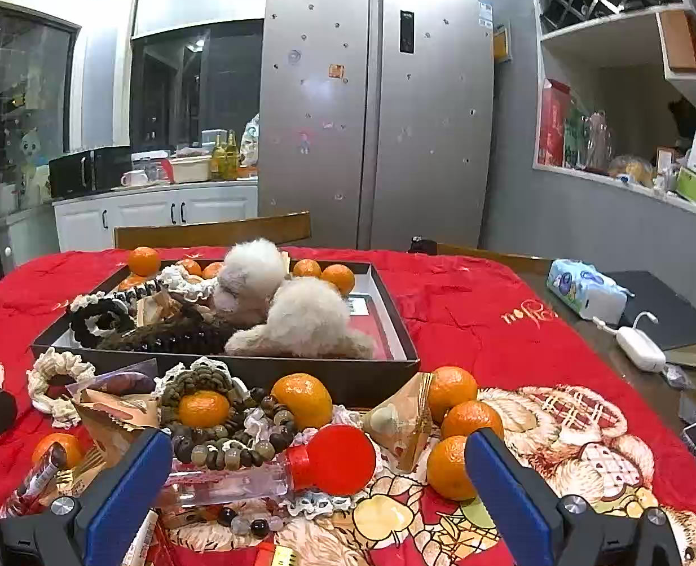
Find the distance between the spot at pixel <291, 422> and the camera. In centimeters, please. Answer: 16.5 cm.
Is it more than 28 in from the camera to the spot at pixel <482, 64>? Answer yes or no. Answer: Yes.
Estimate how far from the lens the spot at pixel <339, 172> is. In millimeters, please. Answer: 1259 mm.
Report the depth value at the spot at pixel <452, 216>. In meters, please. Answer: 1.339 m.
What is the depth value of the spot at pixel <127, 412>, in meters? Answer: 0.133 m.
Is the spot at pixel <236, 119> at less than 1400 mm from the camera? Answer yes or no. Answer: No.
